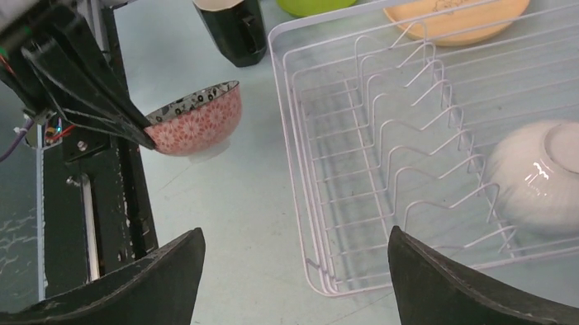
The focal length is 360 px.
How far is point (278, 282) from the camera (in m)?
0.392
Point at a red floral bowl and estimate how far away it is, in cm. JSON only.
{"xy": [194, 123], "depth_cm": 32.4}
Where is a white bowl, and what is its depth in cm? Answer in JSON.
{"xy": [557, 167], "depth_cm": 29.9}
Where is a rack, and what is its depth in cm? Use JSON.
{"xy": [401, 106], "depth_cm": 46.1}
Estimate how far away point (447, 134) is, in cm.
43.3
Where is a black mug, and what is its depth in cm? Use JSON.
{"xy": [233, 21], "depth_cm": 44.9}
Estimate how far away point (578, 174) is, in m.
0.293
